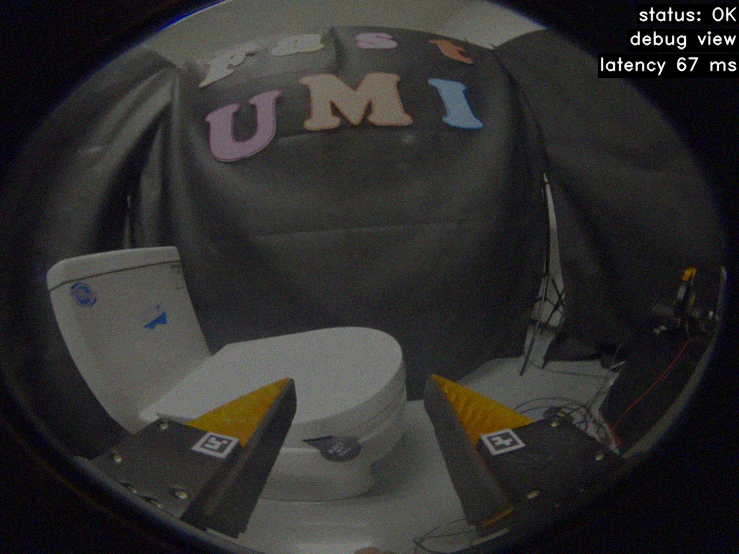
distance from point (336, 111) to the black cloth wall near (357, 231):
0.50 m
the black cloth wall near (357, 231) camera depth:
0.78 m
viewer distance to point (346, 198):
0.76 m
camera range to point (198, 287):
0.79 m
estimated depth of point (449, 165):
0.75 m
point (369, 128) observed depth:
0.71 m
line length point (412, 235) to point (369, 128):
0.45 m
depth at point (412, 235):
0.78 m
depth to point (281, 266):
0.79 m
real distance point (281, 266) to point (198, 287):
0.35 m
